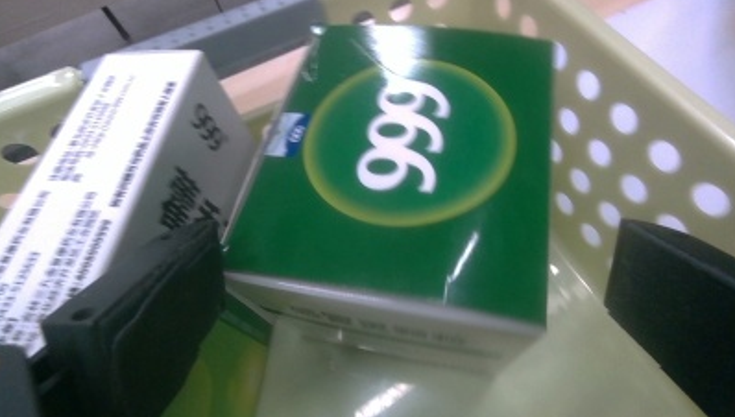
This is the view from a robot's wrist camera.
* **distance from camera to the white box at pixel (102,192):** 8.5 centimeters
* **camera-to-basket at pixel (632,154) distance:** 11.4 centimeters
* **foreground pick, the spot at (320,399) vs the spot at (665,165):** The spot at (665,165)
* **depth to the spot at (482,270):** 8.5 centimeters
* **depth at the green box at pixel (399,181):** 9.6 centimeters
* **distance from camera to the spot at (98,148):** 9.2 centimeters
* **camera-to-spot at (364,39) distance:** 12.4 centimeters
